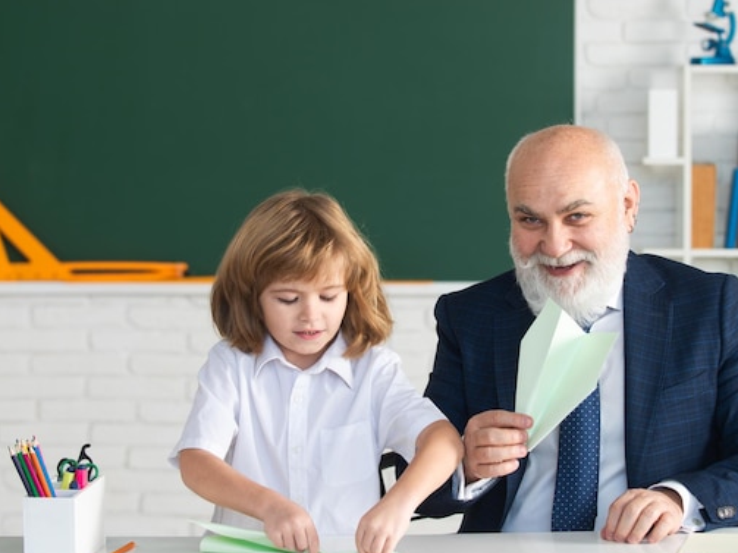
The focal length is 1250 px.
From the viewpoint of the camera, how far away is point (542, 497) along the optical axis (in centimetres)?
203

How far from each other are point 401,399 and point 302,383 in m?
0.15

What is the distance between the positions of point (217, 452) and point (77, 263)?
2233mm

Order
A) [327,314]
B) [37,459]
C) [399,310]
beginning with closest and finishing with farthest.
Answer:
1. [37,459]
2. [327,314]
3. [399,310]

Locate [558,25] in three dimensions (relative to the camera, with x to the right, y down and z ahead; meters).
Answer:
(0.58, -0.77, 3.83)

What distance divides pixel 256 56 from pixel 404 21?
470 millimetres

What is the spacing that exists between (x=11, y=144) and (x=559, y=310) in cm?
272

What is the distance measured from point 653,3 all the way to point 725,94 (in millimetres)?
359

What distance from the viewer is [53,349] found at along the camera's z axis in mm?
3818

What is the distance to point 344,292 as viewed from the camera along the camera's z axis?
185 centimetres

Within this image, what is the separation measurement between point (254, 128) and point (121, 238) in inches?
21.0

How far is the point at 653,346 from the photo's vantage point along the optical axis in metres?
2.04

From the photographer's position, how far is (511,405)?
2.06 metres

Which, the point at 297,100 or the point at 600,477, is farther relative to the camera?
the point at 297,100

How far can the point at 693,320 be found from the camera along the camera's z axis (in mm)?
2044

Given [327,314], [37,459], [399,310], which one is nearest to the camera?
[37,459]

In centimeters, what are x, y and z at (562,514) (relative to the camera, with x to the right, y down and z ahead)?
(31, 38, 196)

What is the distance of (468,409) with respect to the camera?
2134 millimetres

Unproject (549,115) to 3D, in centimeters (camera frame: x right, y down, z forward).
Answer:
(55, -49, 382)

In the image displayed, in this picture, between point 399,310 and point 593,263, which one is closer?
point 593,263

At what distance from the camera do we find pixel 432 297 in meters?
3.76

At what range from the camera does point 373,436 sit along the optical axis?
189 centimetres
